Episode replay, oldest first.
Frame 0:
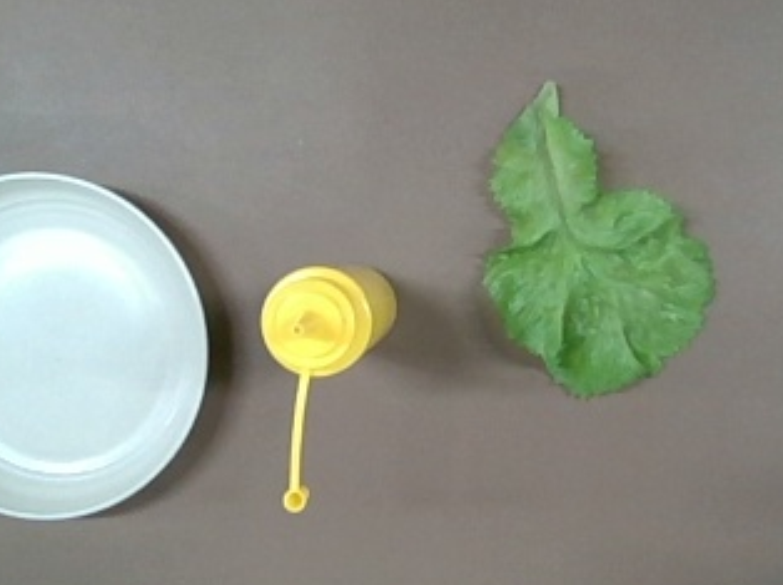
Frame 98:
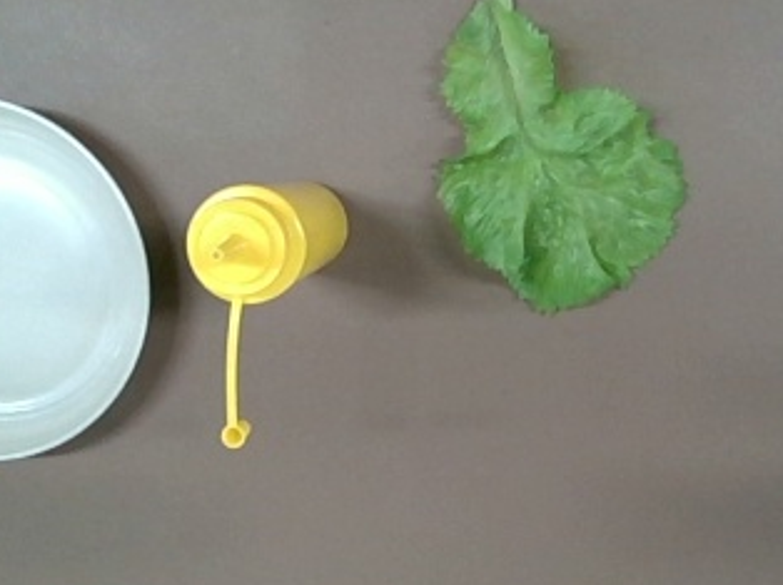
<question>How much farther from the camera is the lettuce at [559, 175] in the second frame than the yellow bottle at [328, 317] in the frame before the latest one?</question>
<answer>94 millimetres</answer>
